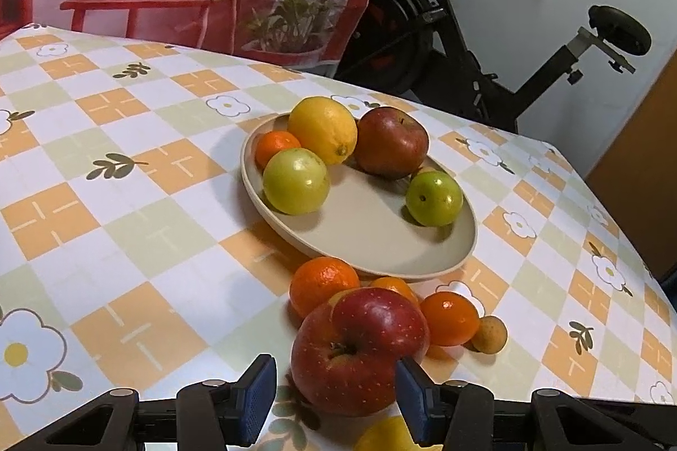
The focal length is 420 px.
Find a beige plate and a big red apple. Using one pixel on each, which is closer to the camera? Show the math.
Beige plate: pixel (359, 226), depth ≈ 31.7 cm
Big red apple: pixel (349, 343), depth ≈ 18.7 cm
Compare the depths: 18.7 < 31.7
Answer: big red apple
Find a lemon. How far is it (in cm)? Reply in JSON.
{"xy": [321, 124], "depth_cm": 31.7}
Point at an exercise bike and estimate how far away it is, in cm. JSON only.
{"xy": [390, 53], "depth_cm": 130.8}
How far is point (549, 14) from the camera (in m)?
1.138
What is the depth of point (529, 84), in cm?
107.8
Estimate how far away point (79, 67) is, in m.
0.356
